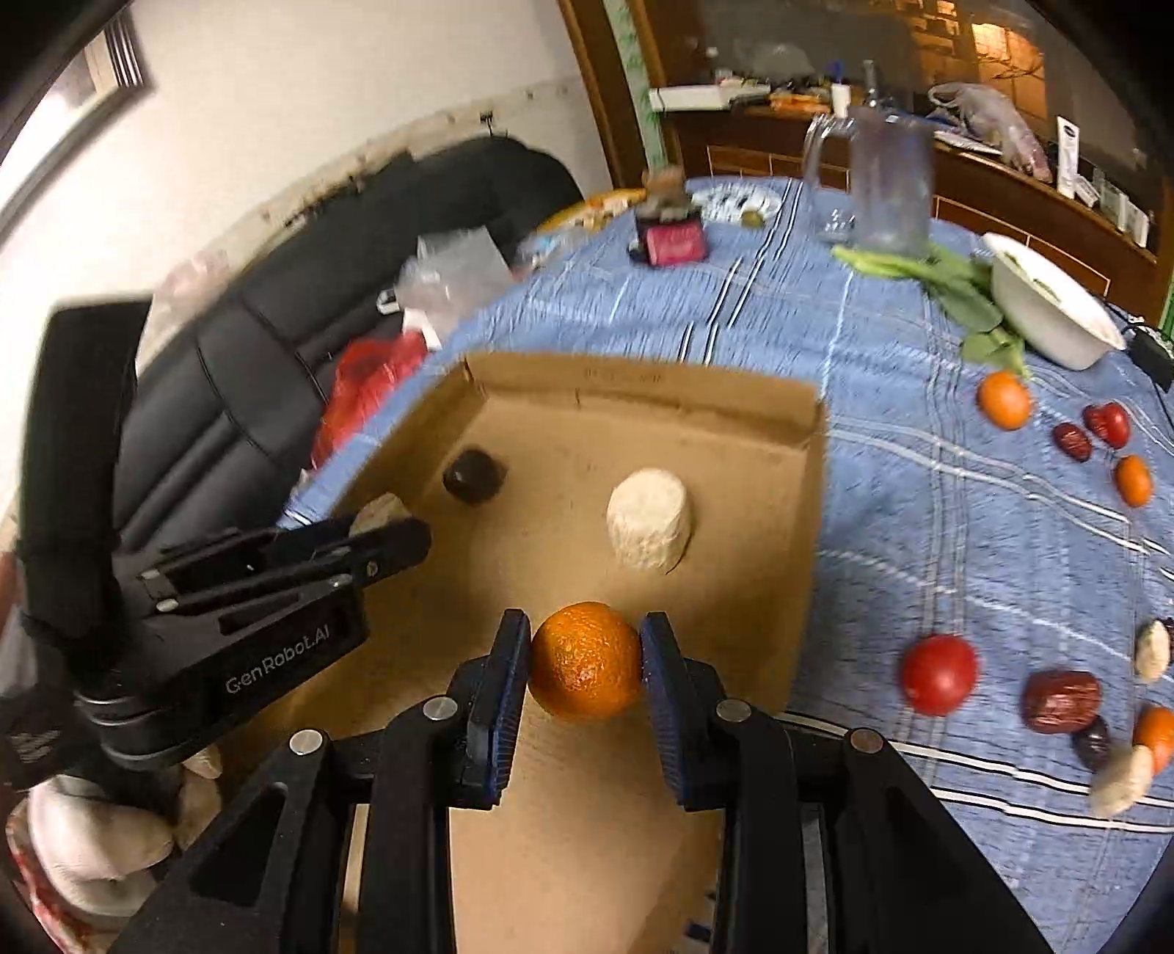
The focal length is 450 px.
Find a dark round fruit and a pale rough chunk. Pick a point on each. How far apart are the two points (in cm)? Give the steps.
Dark round fruit: pixel (473, 477), depth ≈ 21.6 cm
Pale rough chunk: pixel (649, 528), depth ≈ 16.1 cm
Difference across the image ≈ 8.0 cm
Depth difference = 21.6 - 16.1 = 5.5 cm
Total distance = sqrt(difference across the image^2 + depth difference^2) = sqrt(8.0^2 + 5.5^2) = 9.7 cm
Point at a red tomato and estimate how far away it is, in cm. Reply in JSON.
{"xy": [939, 674], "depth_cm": 10.7}
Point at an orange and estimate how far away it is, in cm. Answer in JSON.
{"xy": [585, 662], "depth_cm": 10.6}
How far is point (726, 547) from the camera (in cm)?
18.0
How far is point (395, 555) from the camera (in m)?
0.154
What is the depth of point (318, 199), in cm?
80.7
